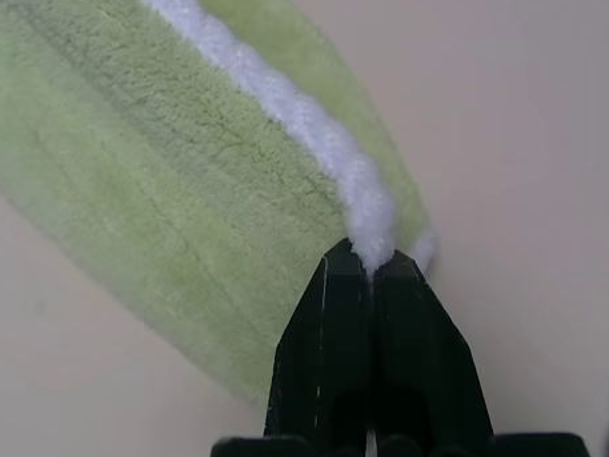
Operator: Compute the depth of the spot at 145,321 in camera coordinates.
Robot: 6.8 inches
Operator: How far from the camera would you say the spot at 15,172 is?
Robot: 6.5 inches
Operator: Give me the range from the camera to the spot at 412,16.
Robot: 9.1 inches
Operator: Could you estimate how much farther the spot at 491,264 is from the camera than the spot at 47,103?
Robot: 1.8 inches
